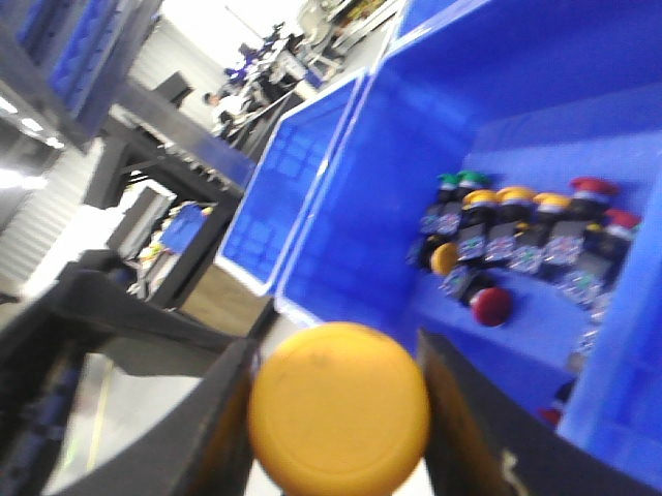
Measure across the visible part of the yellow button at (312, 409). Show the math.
Physical size ≈ 3.4 cm
Opposite edges: (249, 409), (428, 409)
Size in pixels = 428 - 249 = 179 px
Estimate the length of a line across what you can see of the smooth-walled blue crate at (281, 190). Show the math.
Physical size ≈ 32.6 cm
Opposite edges: (240, 279), (328, 89)
Size in pixels = √((328 - 240)² + (279 - 89)²) = 209 px
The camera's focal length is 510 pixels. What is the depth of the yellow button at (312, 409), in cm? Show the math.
Distance from the camera = focal length · physical size / size in pixels = 510 · 3.4 / 179 = 9.7 cm
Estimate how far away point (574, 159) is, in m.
0.480
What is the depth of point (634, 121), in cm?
43.6
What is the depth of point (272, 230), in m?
1.024
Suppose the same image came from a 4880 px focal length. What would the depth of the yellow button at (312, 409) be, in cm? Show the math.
Distance from the camera = focal length · physical size / size in pixels = 4880 · 3.4 / 179 = 92.7 cm
